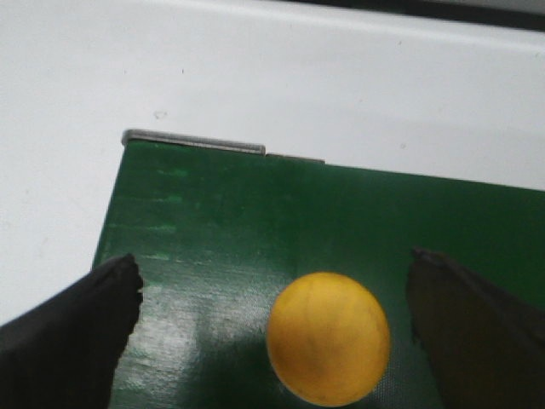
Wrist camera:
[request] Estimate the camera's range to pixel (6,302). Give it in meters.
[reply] Roughly 0.262 meters.
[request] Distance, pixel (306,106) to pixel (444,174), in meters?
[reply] Roughly 0.110 meters.
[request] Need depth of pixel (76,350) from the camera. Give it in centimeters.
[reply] Somewhere near 8.0 centimeters.
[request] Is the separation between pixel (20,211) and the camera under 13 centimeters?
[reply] No
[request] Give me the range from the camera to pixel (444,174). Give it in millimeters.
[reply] I'd say 295 millimeters.
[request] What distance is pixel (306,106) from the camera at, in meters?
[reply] About 0.314 meters.
